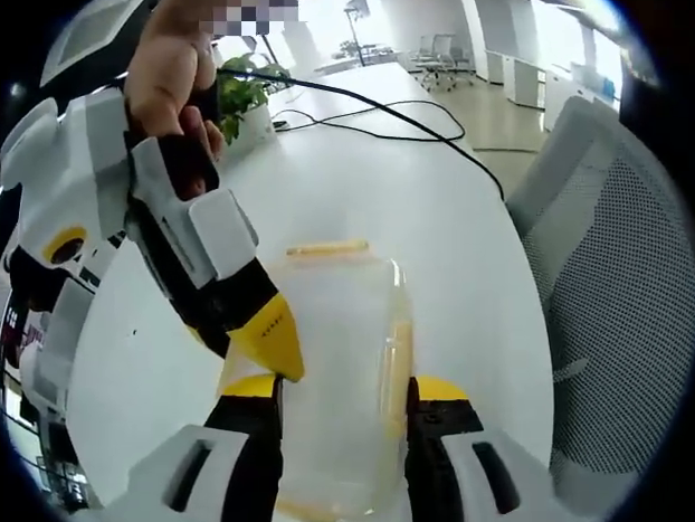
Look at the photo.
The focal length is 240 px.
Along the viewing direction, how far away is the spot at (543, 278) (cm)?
18.6 centimetres.
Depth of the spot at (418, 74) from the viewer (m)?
2.827 metres.
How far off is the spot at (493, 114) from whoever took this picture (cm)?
204.5 centimetres.
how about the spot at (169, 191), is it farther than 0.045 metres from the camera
Yes.
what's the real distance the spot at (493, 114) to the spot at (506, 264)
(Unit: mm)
3035 millimetres.
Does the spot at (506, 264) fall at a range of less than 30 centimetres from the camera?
Yes.
